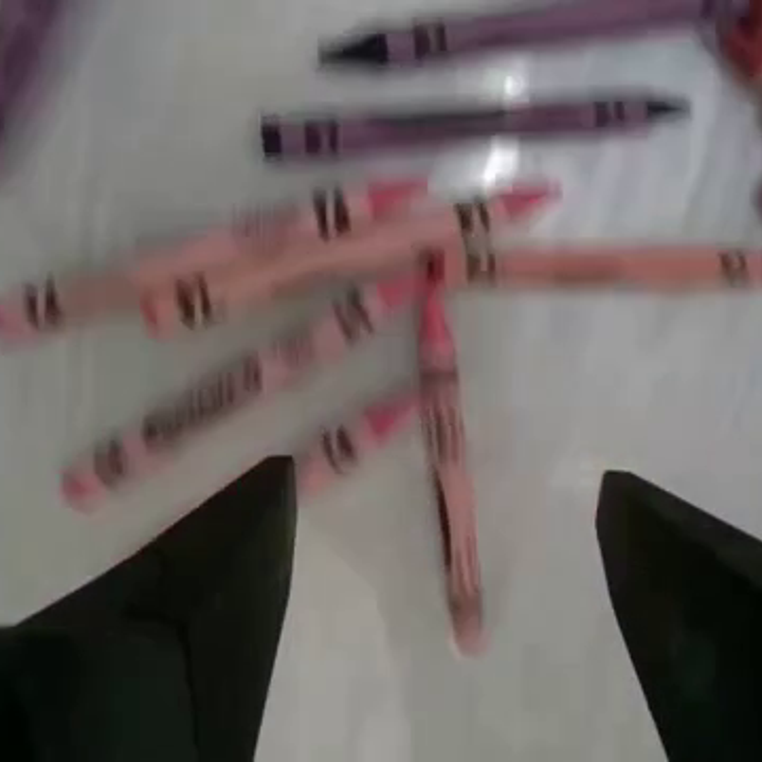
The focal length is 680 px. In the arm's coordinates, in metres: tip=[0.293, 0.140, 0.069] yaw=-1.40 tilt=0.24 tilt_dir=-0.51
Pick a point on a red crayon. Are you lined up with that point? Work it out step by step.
Red crayon: pixel (441, 384)
Going straight down, the gripper lands at: (397, 430)
Offset right in the picture ≈ 0.010 m
Offset up in the picture ≈ 0.010 m
Picture right, in the arm's axes = (cos(yaw), sin(yaw)) = (cos(-1.40), sin(-1.40)) = (0.170, -0.985)
Picture up, in the arm's axes = (-sin(yaw), cos(yaw)) = (0.985, 0.170)
Move = offset right × picture right + offset up × picture up = 0.010 × (0.170, -0.985) + 0.010 × (0.985, 0.170) = (0.012, -0.008) m
Goal = tip + move = (0.293, 0.140) + (0.012, -0.008) = (0.305, 0.132) m
Distance to move = √(0.012² + (-0.008)²) = 0.014 m
Lined up (within 0.02 m)? 0.014 < 0.02, so yes
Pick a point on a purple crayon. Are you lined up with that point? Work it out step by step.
Purple crayon: pixel (337, 136)
Going straight down, the gripper lands at: (397, 430)
Offset right in the picture ≈ -0.014 m
Offset up in the picture ≈ 0.062 m
Picture right, in the arm's axes = (cos(yaw), sin(yaw)) = (cos(-1.40), sin(-1.40)) = (0.170, -0.985)
Picture up, in the arm's axes = (-sin(yaw), cos(yaw)) = (0.985, 0.170)
Move = offset right × picture right + offset up × picture up = -0.014 × (0.170, -0.985) + 0.062 × (0.985, 0.170) = (0.059, 0.024) m
Goal = tip + move = (0.293, 0.140) + (0.059, 0.024) = (0.352, 0.164) m
Distance to move = √(0.059² + 0.024²) = 0.064 m
Lined up (within 0.02 m)? 0.064 ≥ 0.02, so no
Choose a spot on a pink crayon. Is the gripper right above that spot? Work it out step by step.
Pink crayon: pixel (60, 303)
Going straight down, the gripper lands at: (397, 430)
Offset right in the picture ≈ -0.069 m
Offset up in the picture ≈ 0.029 m
Picture right, in the arm's axes = (cos(yaw), sin(yaw)) = (cos(-1.40), sin(-1.40)) = (0.170, -0.985)
Picture up, in the arm's axes = (-sin(yaw), cos(yaw)) = (0.985, 0.170)
Move = offset right × picture right + offset up × picture up = -0.069 × (0.170, -0.985) + 0.029 × (0.985, 0.170) = (0.017, 0.073) m
Goal = tip + move = (0.293, 0.140) + (0.017, 0.073) = (0.310, 0.213) m
Distance to move = √(0.017² + 0.073²) = 0.075 m
Lined up (within 0.02 m)? 0.075 ≥ 0.02, so no
